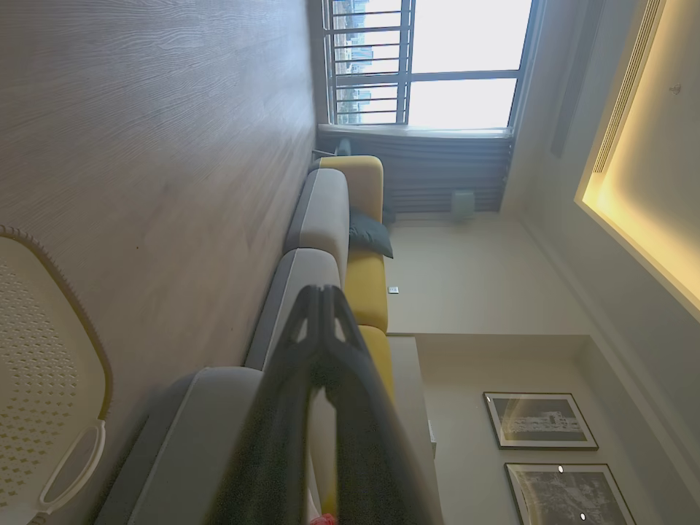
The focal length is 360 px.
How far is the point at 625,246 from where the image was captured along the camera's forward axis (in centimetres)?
289.3

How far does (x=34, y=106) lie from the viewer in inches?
19.72

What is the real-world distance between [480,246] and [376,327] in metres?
1.84

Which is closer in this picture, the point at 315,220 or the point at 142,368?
the point at 142,368

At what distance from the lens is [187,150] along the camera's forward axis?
38.62 inches

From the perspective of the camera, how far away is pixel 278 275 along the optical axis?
1830 mm

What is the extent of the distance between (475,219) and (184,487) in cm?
405.0

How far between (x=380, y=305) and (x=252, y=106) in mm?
1496

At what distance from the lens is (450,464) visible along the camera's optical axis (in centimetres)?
242.3

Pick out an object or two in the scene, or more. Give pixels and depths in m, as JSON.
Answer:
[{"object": "basket", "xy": [6, 343], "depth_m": 0.429}]

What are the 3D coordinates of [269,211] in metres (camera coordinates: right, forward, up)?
(-0.430, 1.853, 0.269)

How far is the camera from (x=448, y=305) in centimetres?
300.2

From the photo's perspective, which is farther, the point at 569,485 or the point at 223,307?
the point at 569,485

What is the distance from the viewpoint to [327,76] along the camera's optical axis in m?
3.52

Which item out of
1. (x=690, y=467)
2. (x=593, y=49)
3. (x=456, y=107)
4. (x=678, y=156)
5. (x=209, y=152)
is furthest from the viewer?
(x=456, y=107)

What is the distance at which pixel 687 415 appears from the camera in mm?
2345

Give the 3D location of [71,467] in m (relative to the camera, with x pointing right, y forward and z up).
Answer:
(-0.334, 0.402, -0.247)

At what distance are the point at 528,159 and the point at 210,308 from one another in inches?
149.75
